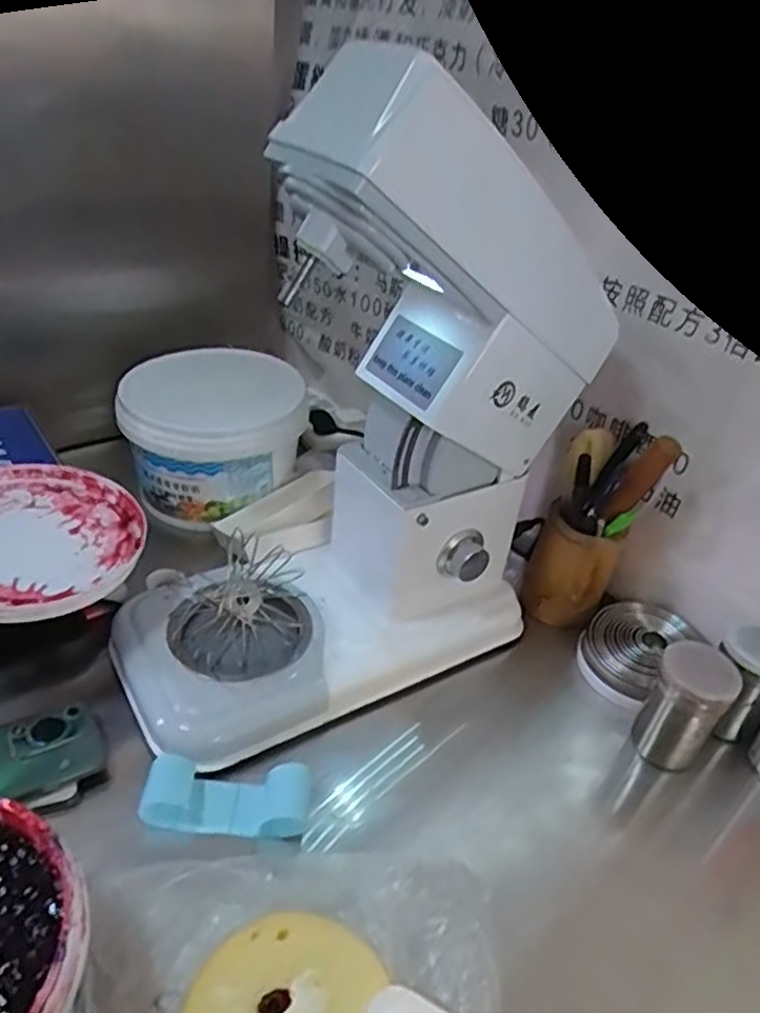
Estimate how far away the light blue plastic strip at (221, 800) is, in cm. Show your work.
Edge pixels: (142, 793), (310, 804)
Physical size ≈ 13.9 cm
Size in the image = √((310 - 142)² + (804 - 793)²) = 168 px
Focal length ≈ 700 px
Depth = focal length · physical size / size in the image = 700 · 13.9 / 168 = 57.9 cm
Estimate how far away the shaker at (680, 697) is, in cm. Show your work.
Edge pixels: (714, 646), (654, 766)
Physical size ≈ 12.8 cm
Size in the image = √((714 - 654)² + (766 - 646)²) = 134 px
Depth = focal length · physical size / size in the image = 700 · 12.8 / 134 = 66.9 cm
